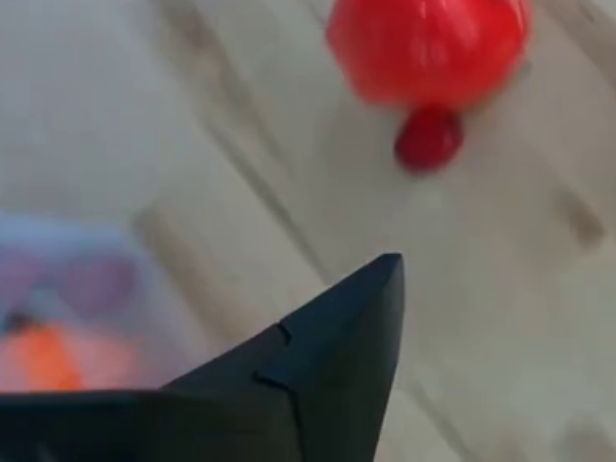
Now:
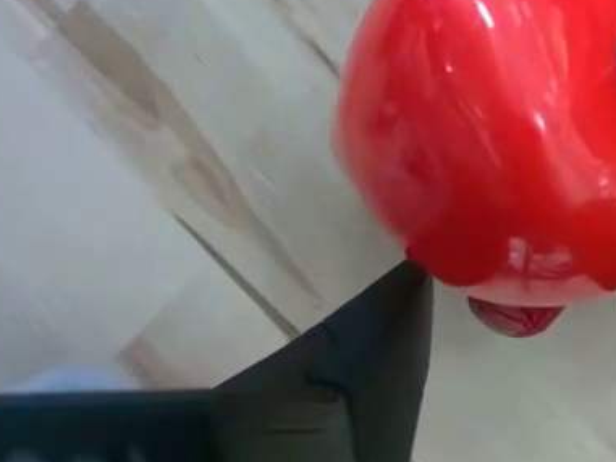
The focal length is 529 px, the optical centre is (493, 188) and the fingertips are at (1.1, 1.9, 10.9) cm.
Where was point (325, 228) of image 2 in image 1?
[306, 119]
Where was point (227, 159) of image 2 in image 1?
[246, 77]
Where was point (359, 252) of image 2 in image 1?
[328, 134]
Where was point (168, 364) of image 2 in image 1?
[182, 243]
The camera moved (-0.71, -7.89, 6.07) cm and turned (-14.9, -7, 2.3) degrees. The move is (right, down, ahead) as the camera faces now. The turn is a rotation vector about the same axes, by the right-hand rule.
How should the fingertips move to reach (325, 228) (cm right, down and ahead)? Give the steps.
Same point in image 1: (306, 119)
Lens distortion: small
Corrected for the turn = (306, 119) rotated by (14.9, 7, -2.3) degrees = (361, -17)
Parallax in y = -17 - 228 = -245 px
Pixels from centre = -17 - 188 = -205 px
Depth = (focal length · move down - pixels from centre · move ahead) / parallax = (529 · (-7.89) - (-205) · 6.07) / (-245) = (-4173.81 - (-1244.35)) / (-245) = -2929.46 / (-245) = 12.0 cm
Right of the camera = (x - centre x) · depth / focal length = (325 - 493) · 12.0 / 529 = -3.8 cm
Down from the camera = (y - centre y) · depth / focal length = (228 - 188) · 12.0 / 529 = 0.9 cm
Offset = (right, down, depth) - fingertips = (-3.8, 0.9, 12.0) - (1.1, 1.9, 10.9) = (-4.9, -1.0, 1.1) cm
Between the fingers? maybe
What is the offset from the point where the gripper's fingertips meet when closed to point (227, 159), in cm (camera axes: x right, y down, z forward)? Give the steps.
Same point in image 1: (246, 77)
Lens distortion: small
Corrected for the turn = (246, 77) rotated by (14.9, 7, -2.3) degrees = (296, -59)
Parallax in y = -59 - 159 = -218 px
Pixels from centre = -59 - 188 = -247 px
Depth = (focal length · move down - pixels from centre · move ahead) / parallax = (529 · (-7.89) - (-247) · 6.07) / (-218) = (-4173.81 - (-1499.29)) / (-218) = -2674.52 / (-218) = 12.3 cm
Right of the camera = (x - centre x) · depth / focal length = (227 - 493) · 12.3 / 529 = -6.2 cm
Down from the camera = (y - centre y) · depth / focal length = (159 - 188) · 12.3 / 529 = -0.7 cm
Offset = (right, down, depth) - fingertips = (-6.2, -0.7, 12.3) - (1.1, 1.9, 10.9) = (-7.3, -2.6, 1.4) cm
Between the fingers? no
